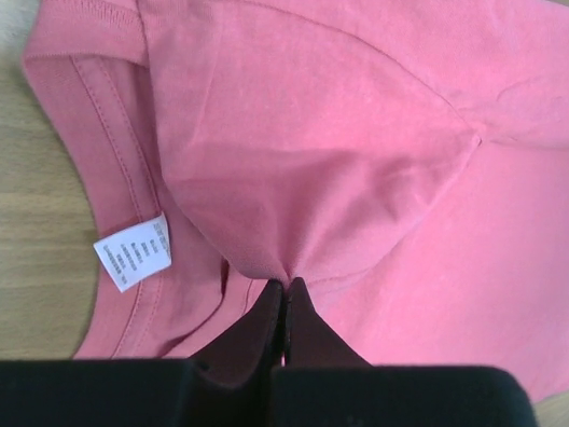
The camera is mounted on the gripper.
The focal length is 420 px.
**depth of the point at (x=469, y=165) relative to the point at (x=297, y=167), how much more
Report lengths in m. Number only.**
0.076

